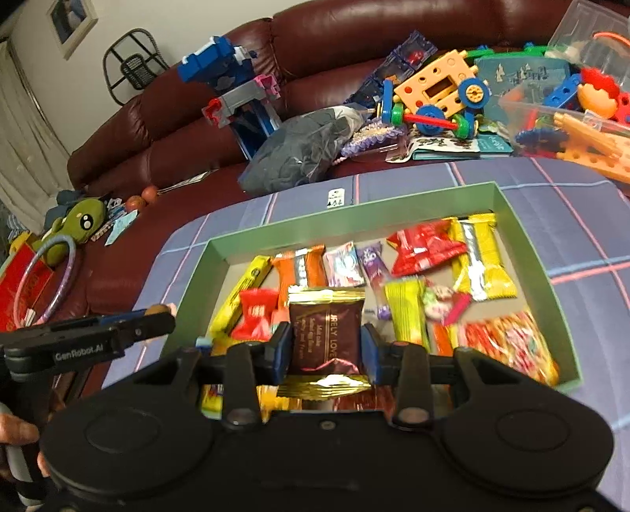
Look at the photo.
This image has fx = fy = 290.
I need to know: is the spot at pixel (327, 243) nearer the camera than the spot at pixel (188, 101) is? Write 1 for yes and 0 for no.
1
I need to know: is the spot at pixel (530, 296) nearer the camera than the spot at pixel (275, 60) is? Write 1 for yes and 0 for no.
1
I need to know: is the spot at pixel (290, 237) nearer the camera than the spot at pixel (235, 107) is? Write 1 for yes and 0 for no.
1
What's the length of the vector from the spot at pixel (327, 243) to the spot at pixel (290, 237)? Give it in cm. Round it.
~5cm.
